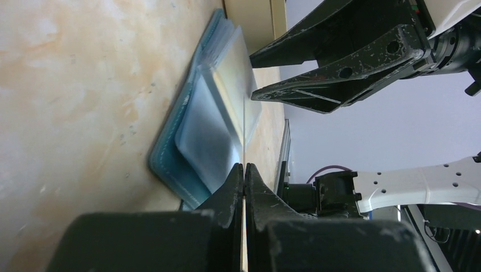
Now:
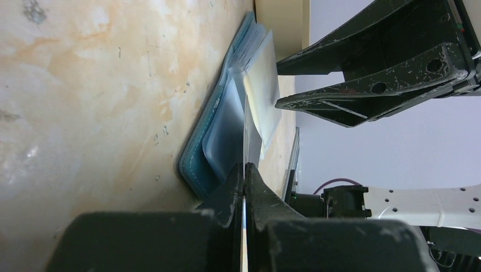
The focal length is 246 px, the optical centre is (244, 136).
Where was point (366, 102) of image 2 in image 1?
[337, 87]
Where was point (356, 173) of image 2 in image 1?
[348, 159]
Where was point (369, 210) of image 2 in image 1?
[359, 194]
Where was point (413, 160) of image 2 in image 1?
[402, 141]
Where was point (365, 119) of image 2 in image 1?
[339, 104]
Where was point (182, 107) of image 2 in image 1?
[148, 107]
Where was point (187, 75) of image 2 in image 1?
[151, 76]
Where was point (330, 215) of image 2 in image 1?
[322, 202]
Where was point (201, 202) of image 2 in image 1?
[179, 197]
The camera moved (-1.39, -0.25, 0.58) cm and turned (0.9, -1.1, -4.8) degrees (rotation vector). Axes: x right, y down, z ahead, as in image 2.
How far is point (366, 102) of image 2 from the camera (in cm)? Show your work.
In image 1: (337, 87)
Lens distortion: small
With the camera's turn undone = (337, 87) rotated by (-0.9, 1.1, 4.8) degrees = (346, 99)
Parallax in x = 346 − 366 = -20 px
Pixels from centre = 346 − 244 = 102 px
Depth = (focal length × move right − pixels from centre × move ahead) / parallax = (246 × (-1.39) − 102 × 0.58) / (-20) = (-341.94 − 59.16) / (-20) = -401.1 / (-20) = 20.1 cm
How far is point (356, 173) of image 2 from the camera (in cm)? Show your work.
In image 1: (348, 159)
Lens distortion: small
With the camera's turn undone = (348, 159) rotated by (-0.9, 1.1, 4.8) degrees = (351, 172)
Parallax in x = 351 − 356 = -5 px, too small to triangulate
Depth ≈ 79.3 cm
